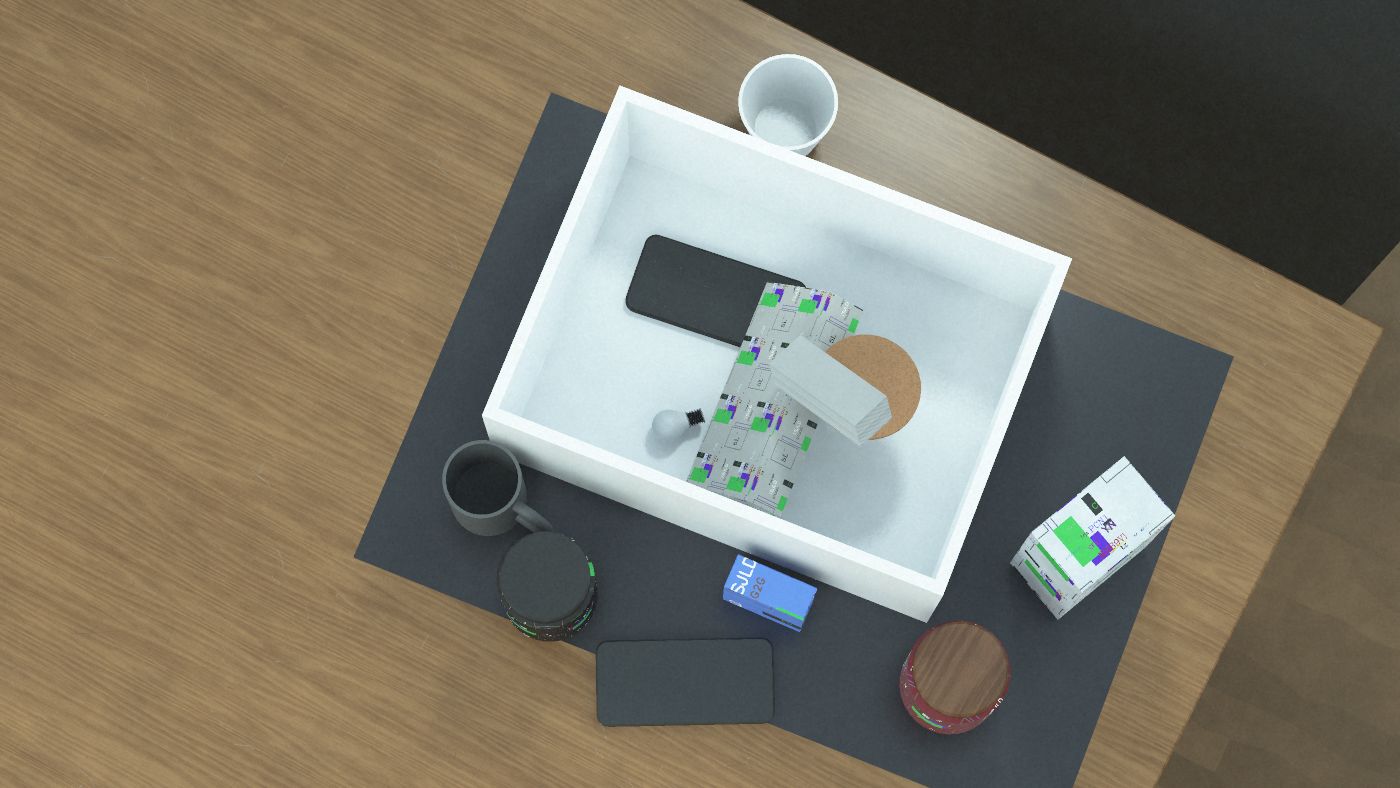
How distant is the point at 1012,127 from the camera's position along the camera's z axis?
3437 millimetres

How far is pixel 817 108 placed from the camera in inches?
109.17

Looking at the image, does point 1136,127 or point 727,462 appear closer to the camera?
point 727,462

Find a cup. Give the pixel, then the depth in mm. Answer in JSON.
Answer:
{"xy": [788, 102], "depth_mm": 2796}

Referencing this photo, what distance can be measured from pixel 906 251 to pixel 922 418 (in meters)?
0.145

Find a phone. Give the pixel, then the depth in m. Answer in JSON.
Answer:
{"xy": [698, 289], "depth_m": 2.754}

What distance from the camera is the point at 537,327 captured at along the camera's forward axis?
261.6 cm

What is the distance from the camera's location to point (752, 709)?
268.5 cm

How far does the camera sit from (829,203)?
268.3 cm

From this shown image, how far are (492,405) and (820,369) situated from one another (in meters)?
0.270

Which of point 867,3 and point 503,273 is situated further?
point 867,3

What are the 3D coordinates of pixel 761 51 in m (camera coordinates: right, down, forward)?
(0.055, -0.304, 2.810)

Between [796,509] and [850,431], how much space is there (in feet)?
0.553

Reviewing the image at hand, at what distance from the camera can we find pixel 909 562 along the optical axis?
8.910 feet

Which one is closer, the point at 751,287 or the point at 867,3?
the point at 751,287

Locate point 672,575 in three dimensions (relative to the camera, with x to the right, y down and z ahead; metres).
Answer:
(-0.024, 0.156, 2.715)

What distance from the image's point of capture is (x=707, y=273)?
275.7 centimetres

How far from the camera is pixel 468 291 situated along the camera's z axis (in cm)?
276.4

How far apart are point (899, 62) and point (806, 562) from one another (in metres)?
0.934
